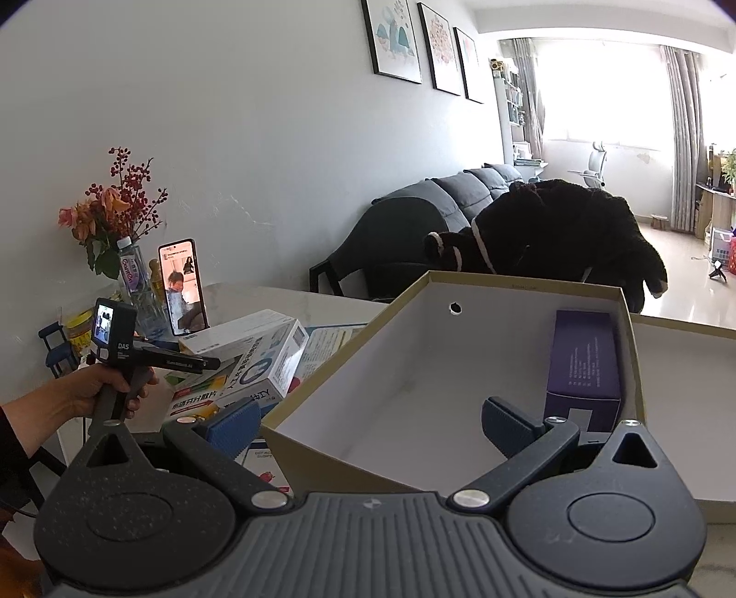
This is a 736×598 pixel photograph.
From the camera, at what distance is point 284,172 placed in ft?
3.511

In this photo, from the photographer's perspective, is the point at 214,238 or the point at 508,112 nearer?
the point at 214,238

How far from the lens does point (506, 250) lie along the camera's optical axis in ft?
3.009

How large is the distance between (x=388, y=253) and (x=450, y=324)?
0.900 meters

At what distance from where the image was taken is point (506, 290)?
0.385 m

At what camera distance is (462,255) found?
0.962 metres

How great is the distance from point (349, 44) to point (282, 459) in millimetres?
1640

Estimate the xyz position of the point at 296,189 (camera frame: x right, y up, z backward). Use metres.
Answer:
(-0.268, 0.460, -1.133)

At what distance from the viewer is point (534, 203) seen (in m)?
0.869

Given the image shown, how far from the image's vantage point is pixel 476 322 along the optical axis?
419mm

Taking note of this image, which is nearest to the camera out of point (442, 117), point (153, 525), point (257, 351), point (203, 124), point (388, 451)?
point (153, 525)

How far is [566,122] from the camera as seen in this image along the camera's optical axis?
10.442ft

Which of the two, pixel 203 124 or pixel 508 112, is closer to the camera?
pixel 203 124

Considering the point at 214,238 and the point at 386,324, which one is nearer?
the point at 386,324

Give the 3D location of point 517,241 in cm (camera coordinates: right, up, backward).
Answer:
(40.9, 22.3, -89.7)

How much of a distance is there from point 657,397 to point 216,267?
1054mm

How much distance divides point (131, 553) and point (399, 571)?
0.043m

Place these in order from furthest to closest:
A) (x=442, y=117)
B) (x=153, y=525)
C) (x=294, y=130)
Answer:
1. (x=442, y=117)
2. (x=294, y=130)
3. (x=153, y=525)

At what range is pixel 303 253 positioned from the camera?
3.979 ft

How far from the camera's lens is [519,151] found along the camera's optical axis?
3.417 meters

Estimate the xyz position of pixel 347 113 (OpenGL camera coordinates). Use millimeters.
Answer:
(-108, 872, -1266)

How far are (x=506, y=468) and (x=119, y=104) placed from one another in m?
1.002

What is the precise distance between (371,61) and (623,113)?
3.425 metres
